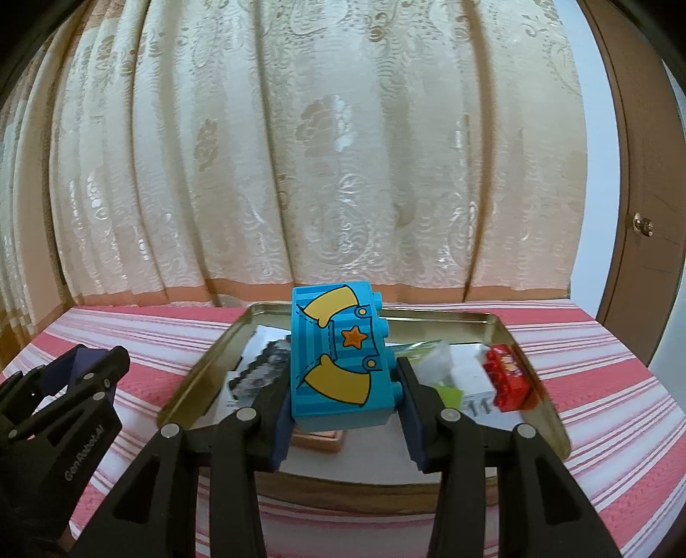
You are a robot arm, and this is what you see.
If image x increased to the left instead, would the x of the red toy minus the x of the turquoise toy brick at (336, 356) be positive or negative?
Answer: Negative
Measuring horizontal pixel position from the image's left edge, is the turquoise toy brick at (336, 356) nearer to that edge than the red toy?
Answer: Yes
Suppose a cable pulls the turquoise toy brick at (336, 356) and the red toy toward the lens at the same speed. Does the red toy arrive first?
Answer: No
